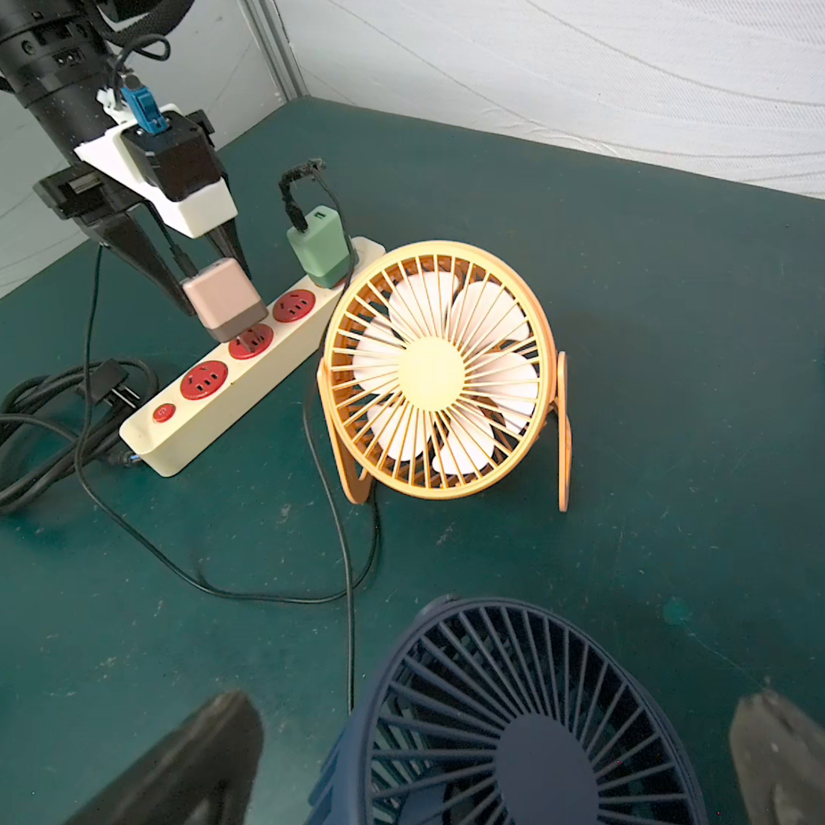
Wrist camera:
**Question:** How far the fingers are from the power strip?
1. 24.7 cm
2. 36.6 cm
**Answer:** 2

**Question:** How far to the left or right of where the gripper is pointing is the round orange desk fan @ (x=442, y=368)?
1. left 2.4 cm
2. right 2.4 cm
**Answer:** 1

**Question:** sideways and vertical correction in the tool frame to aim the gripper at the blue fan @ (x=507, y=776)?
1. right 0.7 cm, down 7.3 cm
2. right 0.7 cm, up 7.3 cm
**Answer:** 1

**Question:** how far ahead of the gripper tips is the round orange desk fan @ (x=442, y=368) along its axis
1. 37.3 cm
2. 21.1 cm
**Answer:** 2

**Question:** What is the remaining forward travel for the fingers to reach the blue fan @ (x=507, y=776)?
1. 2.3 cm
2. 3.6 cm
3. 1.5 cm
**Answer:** 2

